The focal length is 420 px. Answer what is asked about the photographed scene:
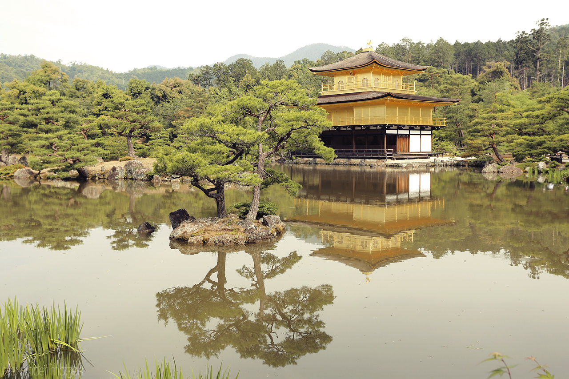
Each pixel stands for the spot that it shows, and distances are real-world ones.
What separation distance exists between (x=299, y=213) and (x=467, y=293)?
31.3ft

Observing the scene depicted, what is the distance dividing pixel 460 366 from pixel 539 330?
1.95m

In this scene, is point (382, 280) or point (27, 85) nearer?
point (382, 280)

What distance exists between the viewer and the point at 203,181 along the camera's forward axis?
29.0 metres

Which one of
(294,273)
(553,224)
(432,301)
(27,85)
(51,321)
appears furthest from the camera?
(27,85)

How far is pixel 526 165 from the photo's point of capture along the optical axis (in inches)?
1273

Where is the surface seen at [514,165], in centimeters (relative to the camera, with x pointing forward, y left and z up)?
(3506, -1922, 204)

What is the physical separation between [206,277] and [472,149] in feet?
117

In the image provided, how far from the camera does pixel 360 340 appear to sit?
257 inches

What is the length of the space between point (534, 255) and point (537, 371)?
6.23m

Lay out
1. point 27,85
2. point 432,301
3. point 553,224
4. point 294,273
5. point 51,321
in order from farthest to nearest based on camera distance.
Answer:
point 27,85
point 553,224
point 294,273
point 432,301
point 51,321

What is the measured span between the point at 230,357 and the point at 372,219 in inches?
411

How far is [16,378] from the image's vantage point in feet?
18.1

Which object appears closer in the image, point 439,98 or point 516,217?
point 516,217

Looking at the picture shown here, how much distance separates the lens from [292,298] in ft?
27.4

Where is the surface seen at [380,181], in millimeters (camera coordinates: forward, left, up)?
(27734, -6320, 557)

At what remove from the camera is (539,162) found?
31688mm

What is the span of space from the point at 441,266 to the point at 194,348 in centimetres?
635

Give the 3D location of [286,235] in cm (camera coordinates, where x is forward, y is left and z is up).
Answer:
(1362, -6, -150)

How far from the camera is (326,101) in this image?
43719mm

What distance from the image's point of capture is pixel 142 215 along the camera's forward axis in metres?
17.7

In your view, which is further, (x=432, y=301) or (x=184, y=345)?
(x=432, y=301)

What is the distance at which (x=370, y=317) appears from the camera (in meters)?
7.34
